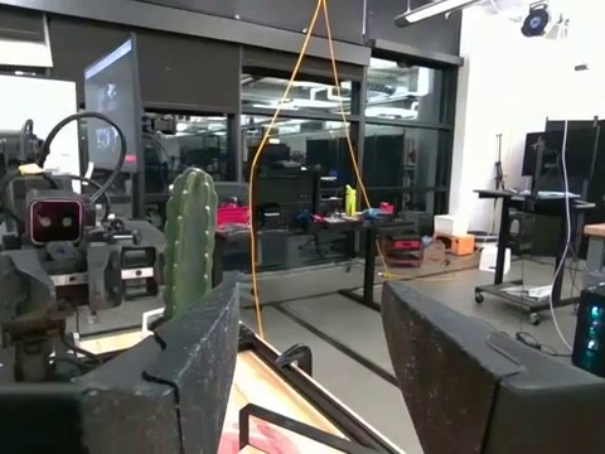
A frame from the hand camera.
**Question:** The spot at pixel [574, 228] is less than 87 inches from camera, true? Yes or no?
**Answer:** No.

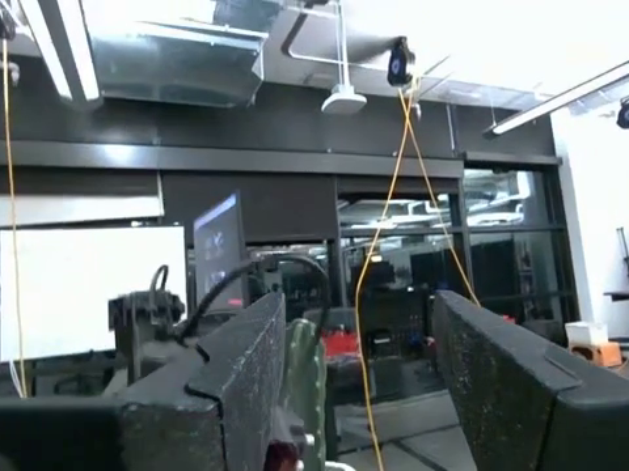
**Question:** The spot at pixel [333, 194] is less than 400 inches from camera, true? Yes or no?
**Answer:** Yes.

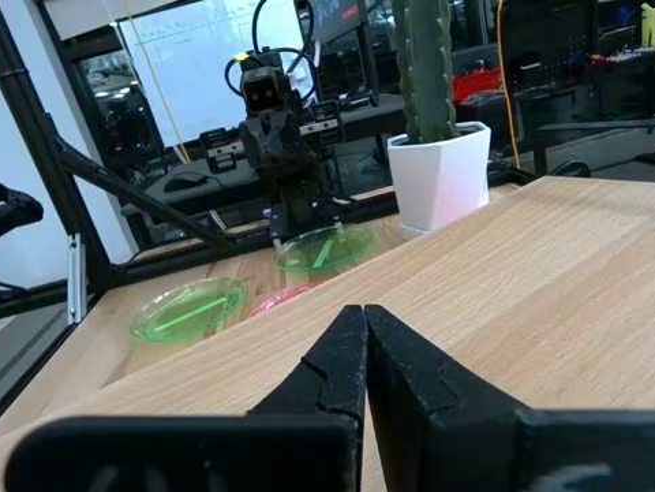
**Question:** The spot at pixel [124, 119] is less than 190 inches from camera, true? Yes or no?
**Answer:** Yes.

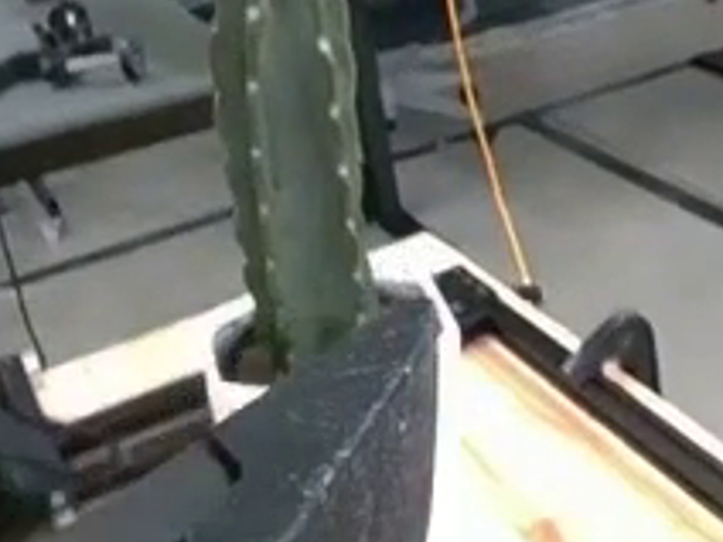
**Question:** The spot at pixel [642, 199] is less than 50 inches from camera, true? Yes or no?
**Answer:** No.

